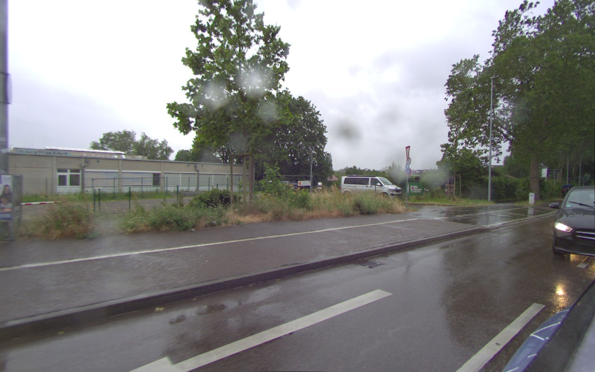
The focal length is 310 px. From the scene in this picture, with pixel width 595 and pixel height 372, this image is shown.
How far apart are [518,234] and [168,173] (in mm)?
37767

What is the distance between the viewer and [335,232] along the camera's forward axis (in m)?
8.24

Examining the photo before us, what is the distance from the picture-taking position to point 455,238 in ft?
28.6

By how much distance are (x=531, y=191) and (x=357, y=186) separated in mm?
19796

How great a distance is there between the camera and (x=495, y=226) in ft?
36.7

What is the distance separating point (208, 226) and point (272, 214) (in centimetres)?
240

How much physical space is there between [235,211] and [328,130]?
41.4m

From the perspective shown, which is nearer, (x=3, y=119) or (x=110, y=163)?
(x=3, y=119)

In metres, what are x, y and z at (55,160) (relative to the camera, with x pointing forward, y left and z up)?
(31.13, 24.15, 2.16)

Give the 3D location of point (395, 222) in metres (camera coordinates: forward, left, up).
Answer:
(10.43, -3.45, -1.31)

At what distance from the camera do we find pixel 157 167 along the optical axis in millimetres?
38310

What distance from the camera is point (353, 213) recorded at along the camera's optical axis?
38.8 ft

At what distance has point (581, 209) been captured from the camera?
22.0ft

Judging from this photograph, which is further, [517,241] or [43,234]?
[517,241]

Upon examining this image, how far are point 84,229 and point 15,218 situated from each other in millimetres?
1148

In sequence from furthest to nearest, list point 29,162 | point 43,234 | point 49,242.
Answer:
point 29,162 → point 43,234 → point 49,242

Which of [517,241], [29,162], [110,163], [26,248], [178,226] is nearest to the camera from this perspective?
[26,248]

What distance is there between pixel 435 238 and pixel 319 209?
4.28 m

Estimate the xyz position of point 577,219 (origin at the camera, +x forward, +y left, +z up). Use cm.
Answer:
(639, -590, -73)

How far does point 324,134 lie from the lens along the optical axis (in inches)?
1951

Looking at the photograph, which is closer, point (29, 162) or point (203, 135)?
point (203, 135)

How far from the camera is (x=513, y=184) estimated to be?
41515mm

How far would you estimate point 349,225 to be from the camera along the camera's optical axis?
9.42 m
